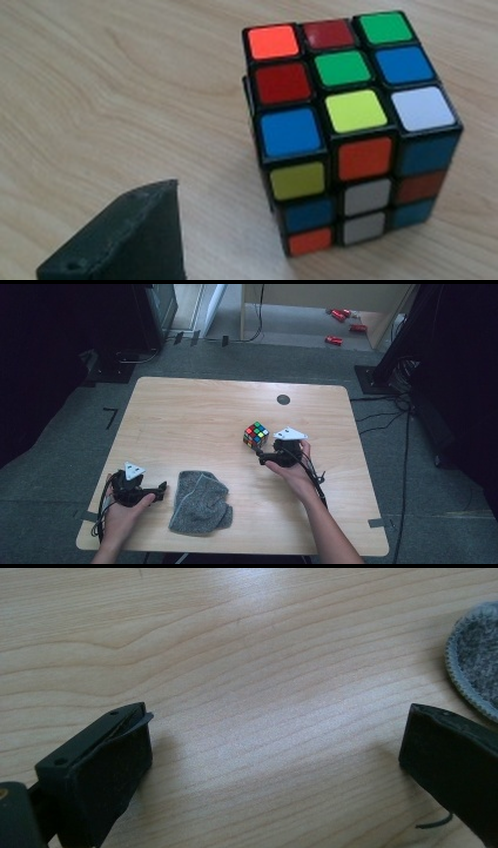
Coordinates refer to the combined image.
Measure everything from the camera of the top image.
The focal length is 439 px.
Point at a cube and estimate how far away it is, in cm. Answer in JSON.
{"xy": [345, 127], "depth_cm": 11.7}
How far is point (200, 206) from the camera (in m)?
0.174
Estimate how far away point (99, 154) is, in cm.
19.3
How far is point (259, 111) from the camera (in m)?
0.122
